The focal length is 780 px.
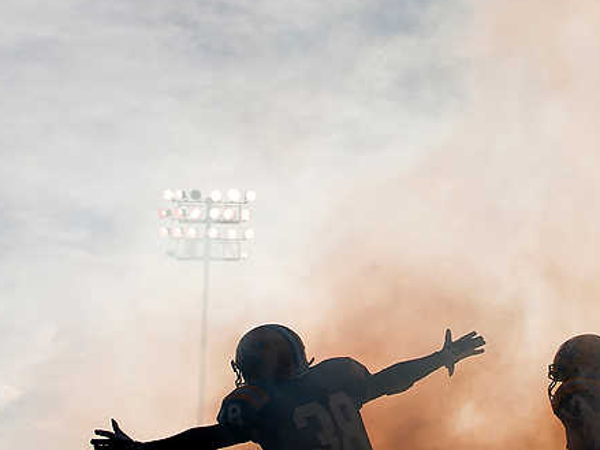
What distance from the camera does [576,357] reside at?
6881 millimetres

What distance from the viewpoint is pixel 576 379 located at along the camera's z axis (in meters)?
6.13

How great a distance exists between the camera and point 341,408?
6.25 metres

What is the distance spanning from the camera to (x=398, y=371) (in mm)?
7051

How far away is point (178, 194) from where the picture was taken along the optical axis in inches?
1179

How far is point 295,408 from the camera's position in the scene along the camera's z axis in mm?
6235

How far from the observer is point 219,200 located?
99.0 feet

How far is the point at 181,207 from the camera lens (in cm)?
3058
